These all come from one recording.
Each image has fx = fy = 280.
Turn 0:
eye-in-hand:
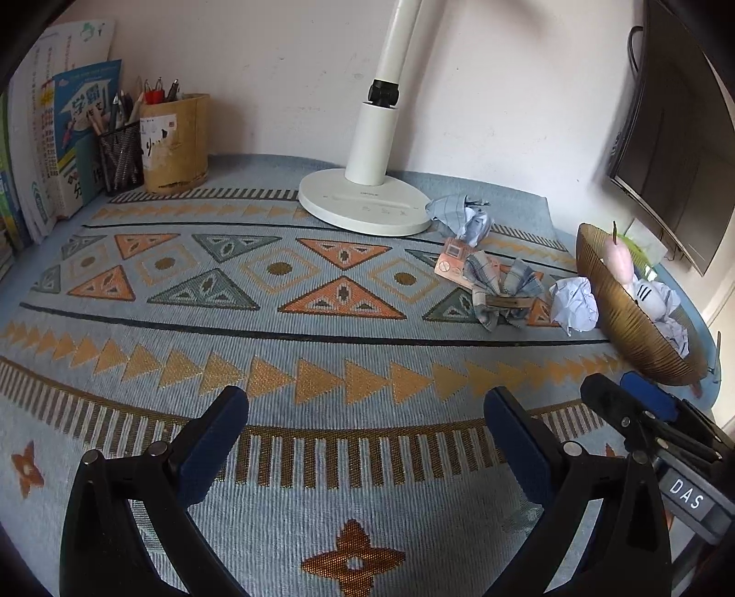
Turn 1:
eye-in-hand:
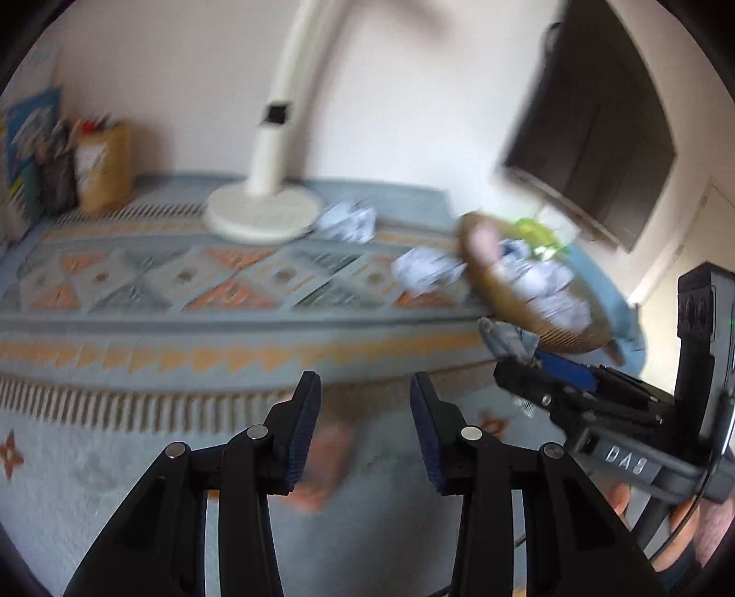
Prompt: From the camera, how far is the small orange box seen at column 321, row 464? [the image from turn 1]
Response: 0.15 meters

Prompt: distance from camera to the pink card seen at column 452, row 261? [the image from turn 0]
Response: 0.23 meters

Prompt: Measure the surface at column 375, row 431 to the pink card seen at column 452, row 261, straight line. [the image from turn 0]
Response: 0.15 meters

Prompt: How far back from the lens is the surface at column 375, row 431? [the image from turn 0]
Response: 0.13 meters

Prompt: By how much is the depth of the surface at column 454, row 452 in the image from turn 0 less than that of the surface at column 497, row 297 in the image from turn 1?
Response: 0.15 meters

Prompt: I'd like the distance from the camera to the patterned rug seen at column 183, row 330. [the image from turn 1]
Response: 0.18 meters

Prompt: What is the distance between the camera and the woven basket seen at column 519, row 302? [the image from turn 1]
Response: 0.25 meters

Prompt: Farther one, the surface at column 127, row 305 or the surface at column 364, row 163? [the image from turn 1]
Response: The surface at column 364, row 163

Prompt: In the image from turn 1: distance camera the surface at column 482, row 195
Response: 0.56 meters

